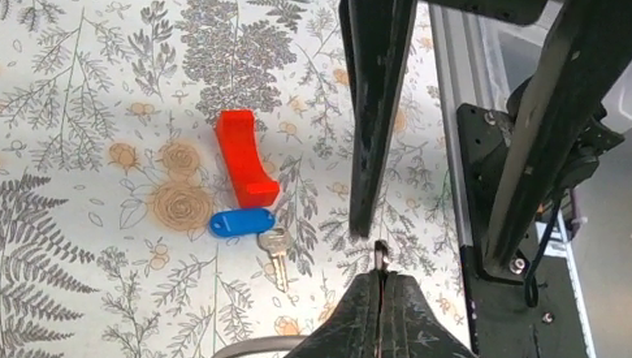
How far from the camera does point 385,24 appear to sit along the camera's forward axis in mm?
123

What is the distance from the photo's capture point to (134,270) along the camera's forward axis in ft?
1.260

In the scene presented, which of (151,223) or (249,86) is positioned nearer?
(151,223)

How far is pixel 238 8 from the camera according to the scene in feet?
1.808

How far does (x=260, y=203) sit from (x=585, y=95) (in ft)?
1.091

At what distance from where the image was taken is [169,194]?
423 mm

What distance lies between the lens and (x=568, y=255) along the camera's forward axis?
1.716ft

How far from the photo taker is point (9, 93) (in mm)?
426

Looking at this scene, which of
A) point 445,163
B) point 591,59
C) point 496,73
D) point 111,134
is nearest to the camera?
point 591,59

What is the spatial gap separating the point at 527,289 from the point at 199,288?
0.265 meters

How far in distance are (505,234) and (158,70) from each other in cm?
39.7

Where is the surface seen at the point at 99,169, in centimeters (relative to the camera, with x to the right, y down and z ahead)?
(-14.9, -0.5, 41.5)

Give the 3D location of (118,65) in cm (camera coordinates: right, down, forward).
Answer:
(-15.2, -8.8, 47.0)

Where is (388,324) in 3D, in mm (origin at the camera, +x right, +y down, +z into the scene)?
(13, 27, 102)

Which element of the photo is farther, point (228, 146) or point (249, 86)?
point (249, 86)

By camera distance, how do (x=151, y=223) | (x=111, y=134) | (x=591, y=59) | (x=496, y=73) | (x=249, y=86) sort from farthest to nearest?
(x=496, y=73) → (x=249, y=86) → (x=111, y=134) → (x=151, y=223) → (x=591, y=59)

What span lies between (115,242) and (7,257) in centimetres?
6.0

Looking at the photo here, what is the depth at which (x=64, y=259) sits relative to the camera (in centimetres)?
37.4

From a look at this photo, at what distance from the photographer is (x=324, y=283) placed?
0.423 m

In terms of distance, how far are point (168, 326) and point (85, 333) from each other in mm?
47

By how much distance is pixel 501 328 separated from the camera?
45.1cm

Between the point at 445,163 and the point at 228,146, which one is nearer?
the point at 228,146

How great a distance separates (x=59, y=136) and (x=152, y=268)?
11.7cm
